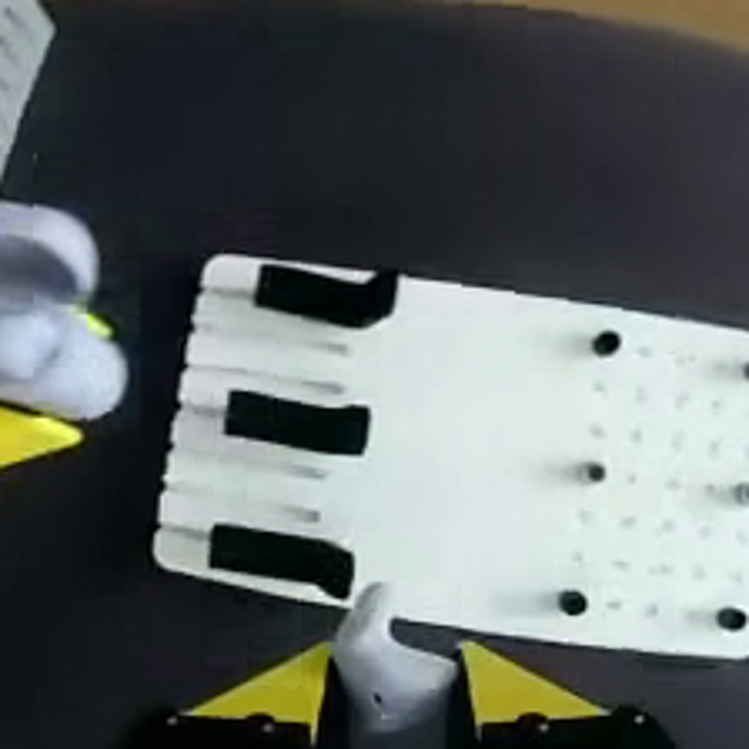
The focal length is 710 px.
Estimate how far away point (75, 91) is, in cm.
37.3
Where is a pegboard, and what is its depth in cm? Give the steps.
Position in the image: (563, 446)
Opposite edges: (453, 624), (504, 291)
Span in pixels = sqrt((504 - 453)^2 + (624 - 291)^2) = 337 px
Physical span: about 15.8 cm
Distance from the camera = focal length * physical span / span in pixels = 710 * 15.8 / 337 = 33.3 cm
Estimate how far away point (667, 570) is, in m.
0.31
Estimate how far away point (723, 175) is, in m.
0.35
